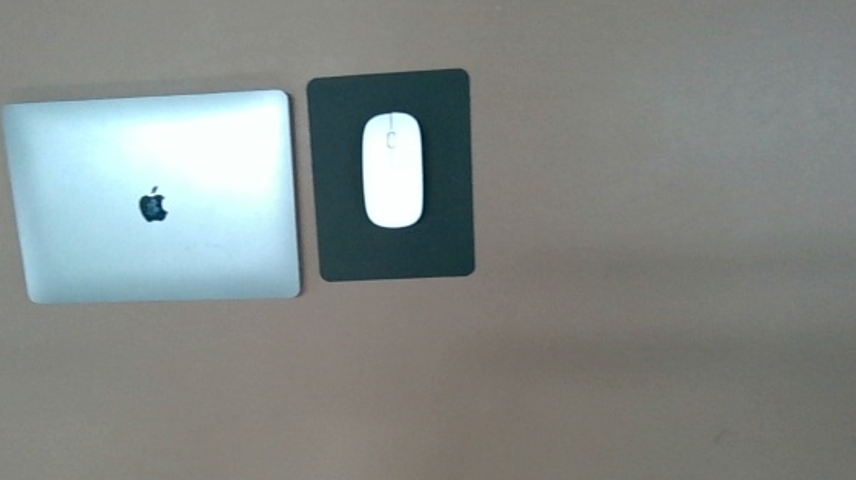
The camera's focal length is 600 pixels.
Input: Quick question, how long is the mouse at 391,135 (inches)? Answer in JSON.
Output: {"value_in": 4.4}
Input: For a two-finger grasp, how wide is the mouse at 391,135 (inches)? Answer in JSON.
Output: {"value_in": 2.3}
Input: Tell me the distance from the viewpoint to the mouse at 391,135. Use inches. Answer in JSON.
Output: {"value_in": 23.0}
